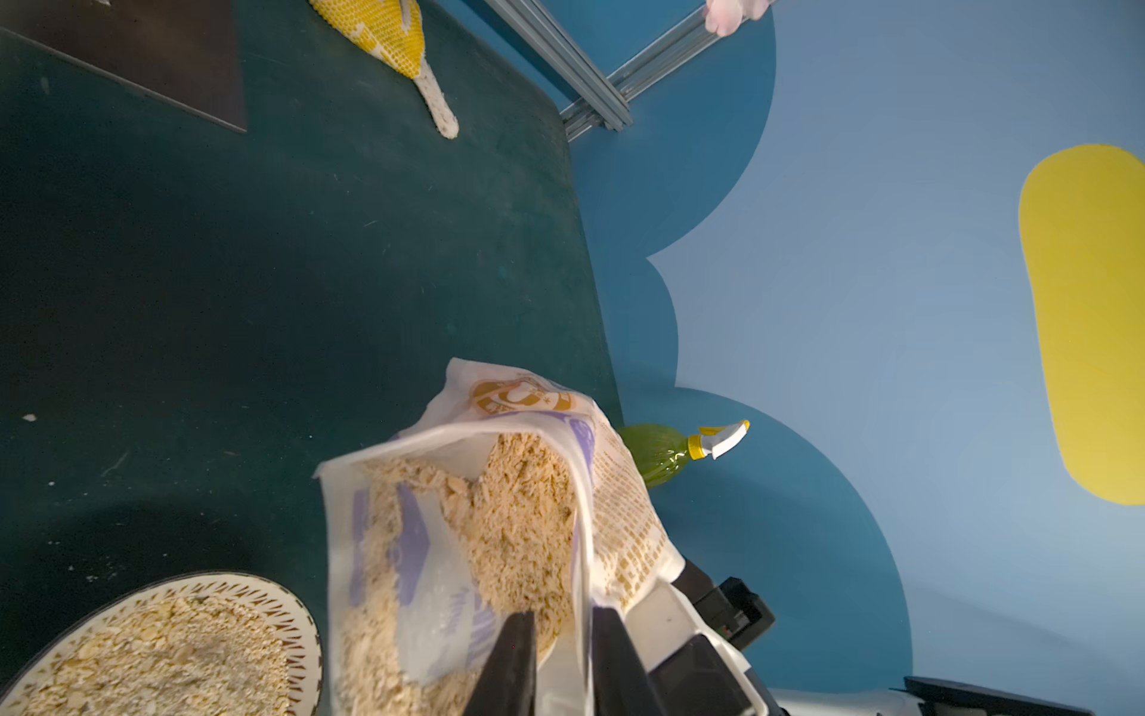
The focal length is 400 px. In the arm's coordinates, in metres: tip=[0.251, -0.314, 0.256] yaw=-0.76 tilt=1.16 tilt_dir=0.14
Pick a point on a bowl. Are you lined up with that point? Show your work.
Bowl: at (248, 585)
Spot straight below the gripper: (257, 578)
Offset right in the image ~ -0.001 m
Offset up in the image ~ -0.003 m
Image right, in the arm's axes = (cos(yaw), sin(yaw)) = (cos(-0.76), sin(-0.76)) = (0.725, -0.689)
Image up, in the arm's axes = (-sin(yaw), cos(yaw)) = (0.689, 0.725)
Move = offset right * image right + offset up * image up = -0.001 * (0.725, -0.689) + (-0.003) * (0.689, 0.725) = (-0.003, -0.001) m
Target = tip + move = (0.251, -0.314) + (-0.003, -0.001) = (0.248, -0.315) m
Length of the move = sqrt((-0.003)**2 + (-0.001)**2) = 0.003 m
Lined up (within 0.02 m)? 0.003 < 0.02, so yes
